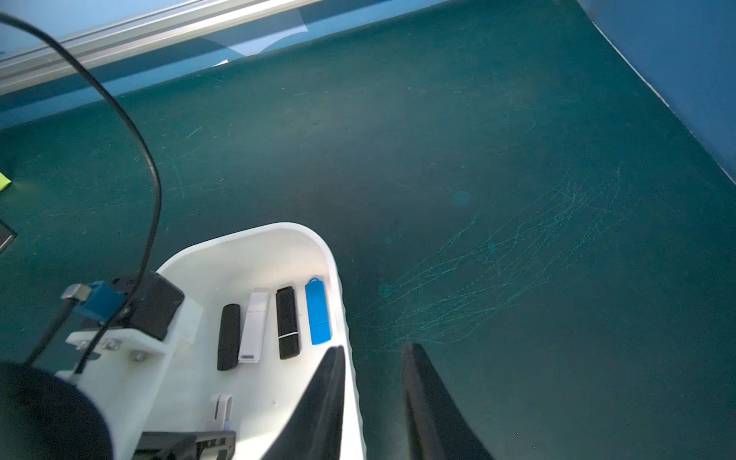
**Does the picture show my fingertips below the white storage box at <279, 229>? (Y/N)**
Y

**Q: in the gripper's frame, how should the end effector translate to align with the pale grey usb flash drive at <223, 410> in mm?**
left: 124; down: 147

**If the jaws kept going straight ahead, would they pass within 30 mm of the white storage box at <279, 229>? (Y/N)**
N

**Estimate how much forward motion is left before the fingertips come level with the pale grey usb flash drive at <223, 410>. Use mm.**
66

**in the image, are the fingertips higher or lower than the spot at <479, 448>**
higher

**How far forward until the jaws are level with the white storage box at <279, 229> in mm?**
132

